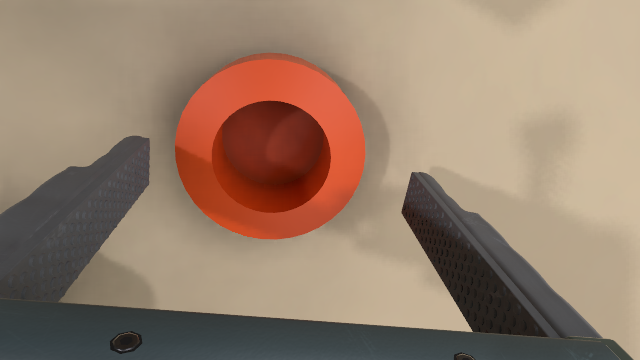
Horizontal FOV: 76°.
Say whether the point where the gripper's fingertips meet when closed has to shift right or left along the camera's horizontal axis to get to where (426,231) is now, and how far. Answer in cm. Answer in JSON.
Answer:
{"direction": "right", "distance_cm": 6.6}

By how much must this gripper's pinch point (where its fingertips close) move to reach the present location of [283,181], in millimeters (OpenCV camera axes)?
(-4, 2, 40)

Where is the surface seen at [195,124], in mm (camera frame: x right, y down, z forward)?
(-59, -26, 195)

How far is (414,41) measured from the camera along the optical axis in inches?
8.81

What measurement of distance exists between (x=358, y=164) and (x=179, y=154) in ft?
0.29

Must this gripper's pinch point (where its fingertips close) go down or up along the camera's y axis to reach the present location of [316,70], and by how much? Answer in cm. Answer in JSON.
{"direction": "up", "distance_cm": 5.1}

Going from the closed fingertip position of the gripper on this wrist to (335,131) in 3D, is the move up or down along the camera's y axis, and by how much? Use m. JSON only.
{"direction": "up", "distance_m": 0.022}

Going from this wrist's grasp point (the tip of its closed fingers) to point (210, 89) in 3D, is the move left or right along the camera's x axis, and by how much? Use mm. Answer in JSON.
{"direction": "left", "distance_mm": 32}

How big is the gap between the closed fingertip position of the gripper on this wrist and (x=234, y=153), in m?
0.05

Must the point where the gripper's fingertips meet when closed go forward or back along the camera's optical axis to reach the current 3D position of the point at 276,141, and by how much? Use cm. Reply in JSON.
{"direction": "forward", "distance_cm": 3.1}

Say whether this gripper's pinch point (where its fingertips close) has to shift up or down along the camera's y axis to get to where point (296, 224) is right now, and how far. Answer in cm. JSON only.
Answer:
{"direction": "down", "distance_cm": 2.5}

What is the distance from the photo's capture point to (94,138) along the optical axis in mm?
229

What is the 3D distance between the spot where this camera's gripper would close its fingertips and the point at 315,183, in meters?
0.02

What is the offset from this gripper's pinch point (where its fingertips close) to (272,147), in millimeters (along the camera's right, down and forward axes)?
(-9, -18, 32)

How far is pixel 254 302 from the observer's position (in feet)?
0.91

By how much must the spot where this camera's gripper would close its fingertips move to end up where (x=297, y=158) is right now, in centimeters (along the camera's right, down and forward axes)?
(0.5, -1.1, 3.6)

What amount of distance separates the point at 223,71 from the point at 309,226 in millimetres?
90

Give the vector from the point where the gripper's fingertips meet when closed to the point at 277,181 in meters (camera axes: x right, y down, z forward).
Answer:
(-0.007, 0.002, 0.040)

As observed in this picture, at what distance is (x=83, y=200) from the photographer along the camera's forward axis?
0.13 m

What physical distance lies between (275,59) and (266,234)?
90 mm
